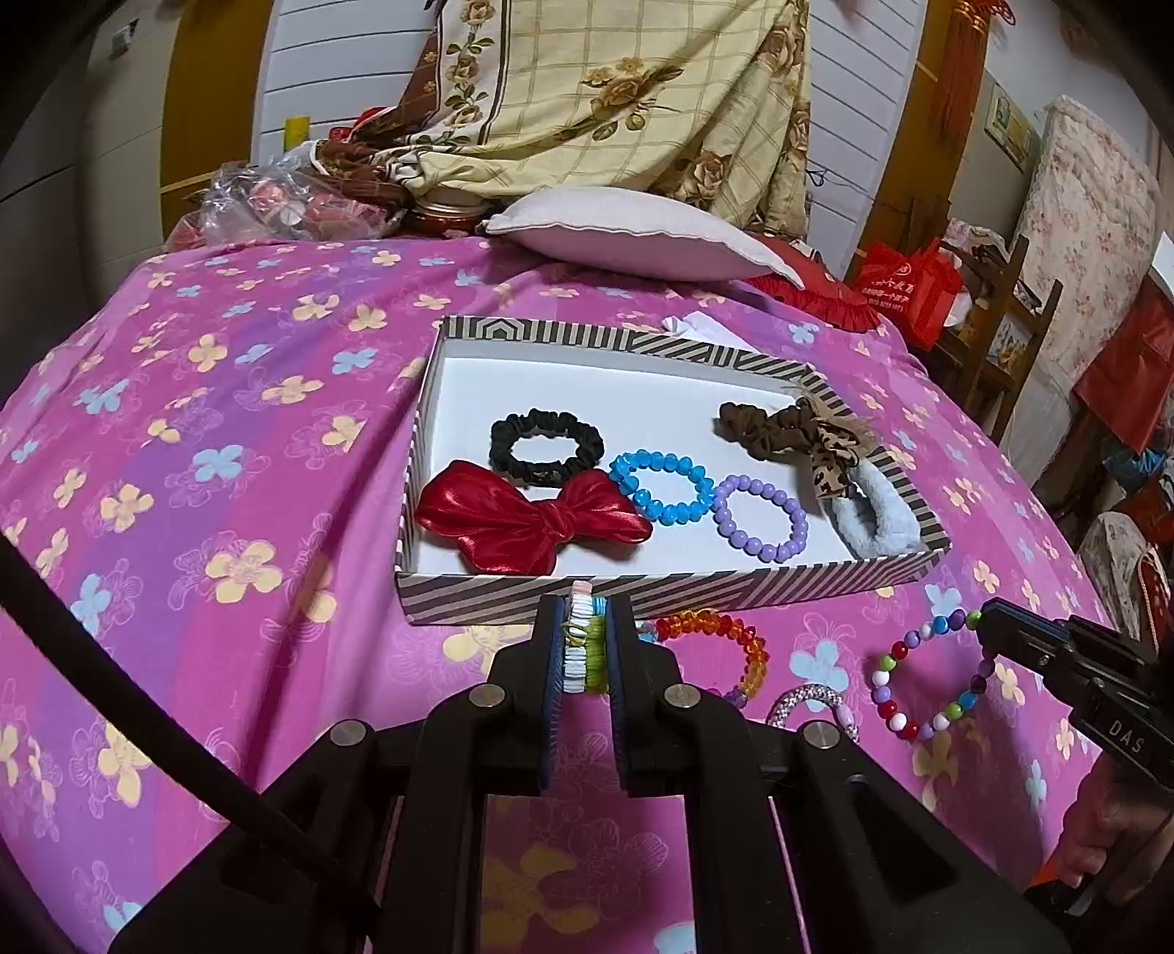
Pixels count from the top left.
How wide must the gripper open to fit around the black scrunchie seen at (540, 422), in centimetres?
About 6.5 cm across.

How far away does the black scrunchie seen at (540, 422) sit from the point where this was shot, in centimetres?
Roughly 27.5 cm from the viewpoint.

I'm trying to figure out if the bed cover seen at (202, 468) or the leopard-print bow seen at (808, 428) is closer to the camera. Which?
The bed cover sits closer.

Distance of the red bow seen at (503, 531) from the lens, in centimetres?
Looks like 19.6 cm.

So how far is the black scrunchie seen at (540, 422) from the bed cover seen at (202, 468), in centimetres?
Straight line: 22.3 cm.

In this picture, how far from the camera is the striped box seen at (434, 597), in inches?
6.4 in or so.

